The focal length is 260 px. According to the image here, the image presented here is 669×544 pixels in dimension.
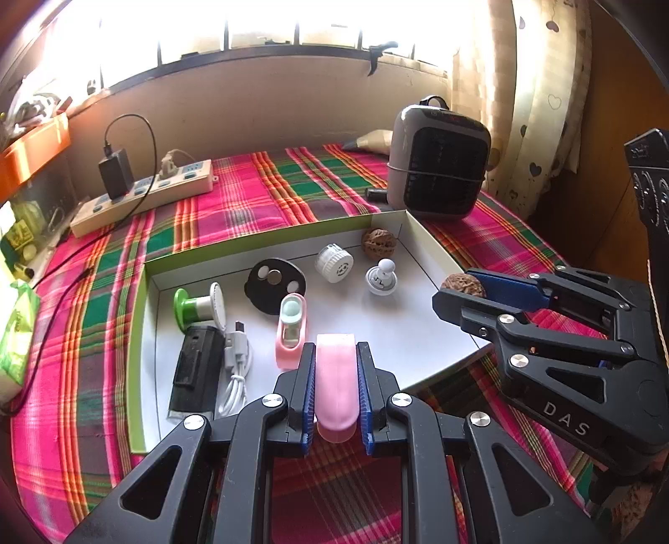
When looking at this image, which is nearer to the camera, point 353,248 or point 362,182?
point 353,248

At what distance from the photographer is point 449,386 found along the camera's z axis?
155 millimetres

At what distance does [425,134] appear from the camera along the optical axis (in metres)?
0.212

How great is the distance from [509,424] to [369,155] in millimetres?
460

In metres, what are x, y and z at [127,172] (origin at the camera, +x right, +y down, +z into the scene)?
(-0.309, -0.167, 0.265)

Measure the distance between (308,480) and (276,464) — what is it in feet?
0.067

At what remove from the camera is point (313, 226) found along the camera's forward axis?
0.207m

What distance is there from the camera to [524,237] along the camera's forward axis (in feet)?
0.988

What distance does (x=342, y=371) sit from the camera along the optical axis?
101 millimetres

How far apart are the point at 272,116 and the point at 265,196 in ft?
0.879

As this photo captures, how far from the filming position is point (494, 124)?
33.9 centimetres

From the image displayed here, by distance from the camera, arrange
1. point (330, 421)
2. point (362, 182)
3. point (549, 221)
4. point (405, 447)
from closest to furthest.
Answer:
1. point (405, 447)
2. point (330, 421)
3. point (362, 182)
4. point (549, 221)

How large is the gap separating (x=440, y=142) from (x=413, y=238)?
10.7cm

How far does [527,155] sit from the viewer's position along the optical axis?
0.573m

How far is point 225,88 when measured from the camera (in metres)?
0.359

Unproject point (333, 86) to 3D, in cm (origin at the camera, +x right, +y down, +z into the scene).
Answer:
(-0.1, -41.4, 42.6)

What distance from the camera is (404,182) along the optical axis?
25.1 centimetres

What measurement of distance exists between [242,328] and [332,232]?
111 mm

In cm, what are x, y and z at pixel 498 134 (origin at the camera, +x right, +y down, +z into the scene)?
(30.5, -27.8, 34.7)

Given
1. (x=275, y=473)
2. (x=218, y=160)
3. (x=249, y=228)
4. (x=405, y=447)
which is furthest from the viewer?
(x=218, y=160)

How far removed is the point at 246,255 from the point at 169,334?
0.089 meters

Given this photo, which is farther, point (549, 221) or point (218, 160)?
point (549, 221)

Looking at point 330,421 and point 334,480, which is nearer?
point 330,421
